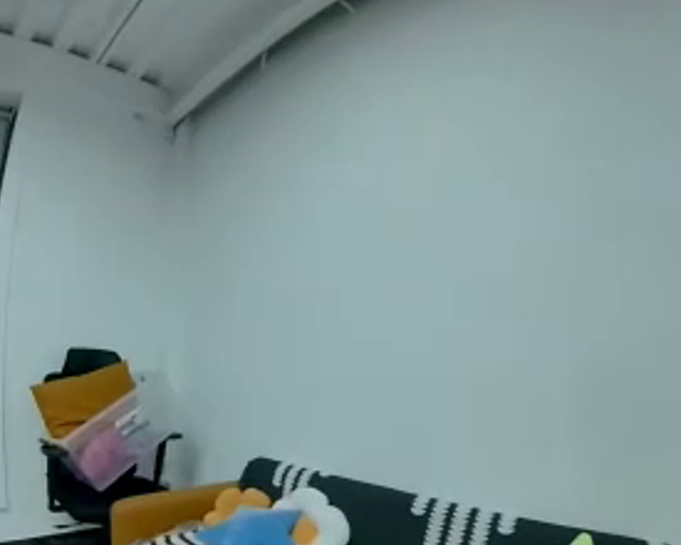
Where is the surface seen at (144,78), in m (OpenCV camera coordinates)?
(-1.139, -1.311, 2.200)

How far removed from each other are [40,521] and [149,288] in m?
1.40

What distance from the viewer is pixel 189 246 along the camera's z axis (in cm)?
206.8

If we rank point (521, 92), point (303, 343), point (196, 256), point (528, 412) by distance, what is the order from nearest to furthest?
point (528, 412), point (521, 92), point (303, 343), point (196, 256)

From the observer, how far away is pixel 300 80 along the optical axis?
1.82m

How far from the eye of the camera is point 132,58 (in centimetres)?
202.3

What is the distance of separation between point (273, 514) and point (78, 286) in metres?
1.49

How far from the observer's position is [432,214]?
4.189ft

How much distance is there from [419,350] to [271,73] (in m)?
1.61

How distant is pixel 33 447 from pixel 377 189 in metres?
1.89

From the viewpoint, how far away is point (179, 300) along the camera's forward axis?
200.8cm

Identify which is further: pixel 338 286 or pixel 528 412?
pixel 338 286

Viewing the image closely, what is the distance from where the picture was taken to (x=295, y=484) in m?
1.20

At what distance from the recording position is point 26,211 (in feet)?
4.97

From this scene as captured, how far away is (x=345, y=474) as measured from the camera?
1190mm

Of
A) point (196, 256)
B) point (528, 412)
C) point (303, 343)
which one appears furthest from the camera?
point (196, 256)

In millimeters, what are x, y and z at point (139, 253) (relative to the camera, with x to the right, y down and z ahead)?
(-1092, -154, 1943)

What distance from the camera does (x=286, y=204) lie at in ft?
5.54

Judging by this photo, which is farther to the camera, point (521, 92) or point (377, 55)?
point (377, 55)

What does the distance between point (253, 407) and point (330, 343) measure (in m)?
0.48

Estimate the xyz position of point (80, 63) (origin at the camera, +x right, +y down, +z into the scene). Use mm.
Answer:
(-1420, -1373, 1913)

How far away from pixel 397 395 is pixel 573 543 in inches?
25.58

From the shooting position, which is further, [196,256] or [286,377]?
[196,256]
